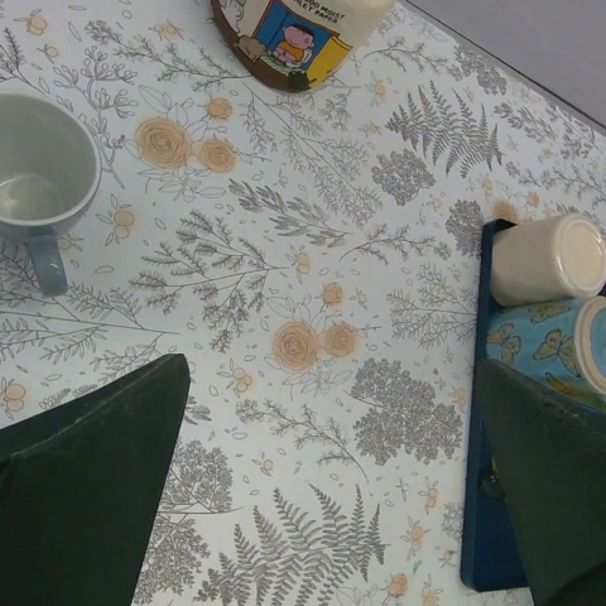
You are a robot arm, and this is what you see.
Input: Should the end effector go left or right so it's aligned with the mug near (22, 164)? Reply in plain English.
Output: My answer: left.
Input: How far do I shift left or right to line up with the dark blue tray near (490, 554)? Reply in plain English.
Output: 14.8 centimeters to the right, roughly.
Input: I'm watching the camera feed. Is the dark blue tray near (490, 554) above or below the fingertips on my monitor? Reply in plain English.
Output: The dark blue tray near (490, 554) appears below the fingertips in the image.
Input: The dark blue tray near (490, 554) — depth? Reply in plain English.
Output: The dark blue tray near (490, 554) sits about 46.7 centimeters away.
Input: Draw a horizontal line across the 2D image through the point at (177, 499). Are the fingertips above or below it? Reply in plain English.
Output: In the 2D image, the fingertips are above the point at (177, 499).
